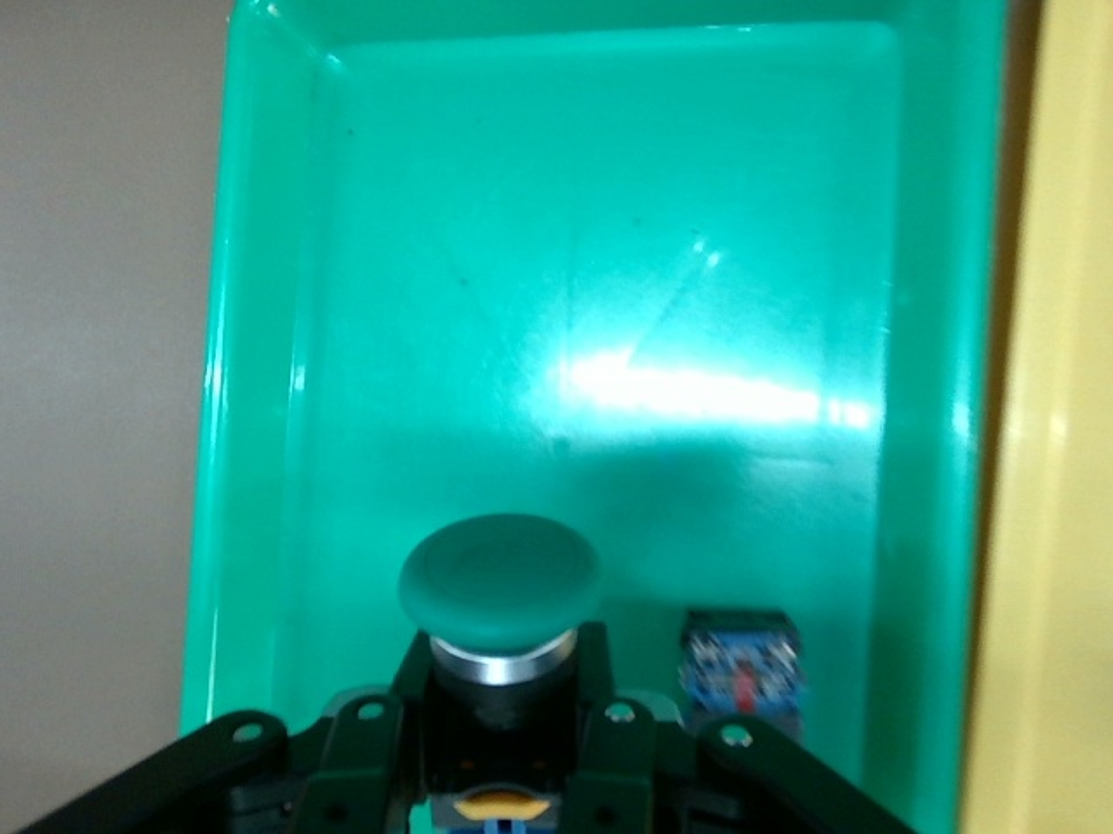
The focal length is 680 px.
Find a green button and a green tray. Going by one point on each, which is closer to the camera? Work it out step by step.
Green button: at (496, 582), depth ≈ 13.1 cm
Green tray: at (628, 270), depth ≈ 23.4 cm
Depths: 13.1 < 23.4
Closer: green button
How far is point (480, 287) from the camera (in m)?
0.244
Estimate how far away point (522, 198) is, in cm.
24.2
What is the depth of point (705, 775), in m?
0.107
